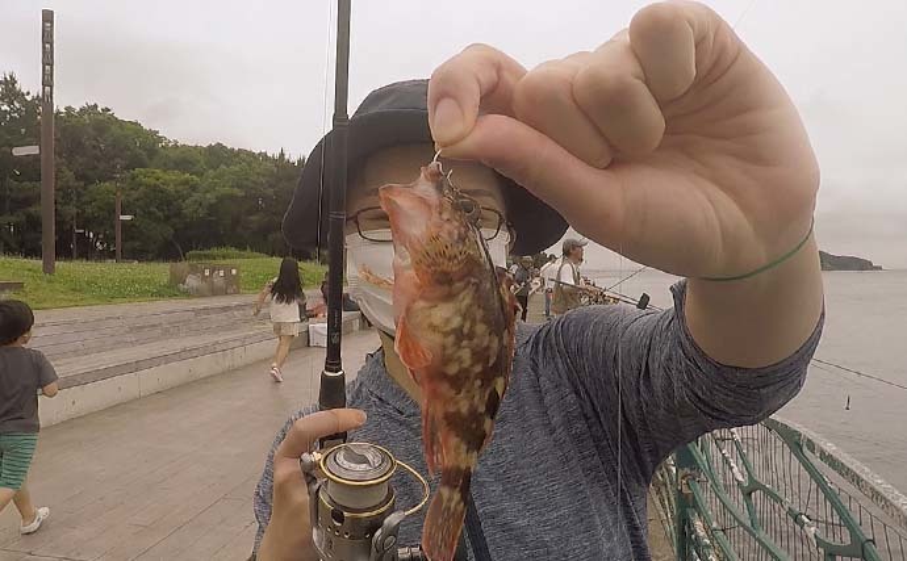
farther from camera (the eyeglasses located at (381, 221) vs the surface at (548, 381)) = the surface at (548, 381)
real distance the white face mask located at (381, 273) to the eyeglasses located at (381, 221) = 4.7 centimetres
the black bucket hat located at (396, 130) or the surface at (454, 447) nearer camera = the surface at (454, 447)
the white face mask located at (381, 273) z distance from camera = 74.6 centimetres
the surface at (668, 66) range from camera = 51.9 centimetres
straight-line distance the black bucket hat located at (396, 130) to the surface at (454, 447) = 29.1 centimetres
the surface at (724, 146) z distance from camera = 56.6 centimetres
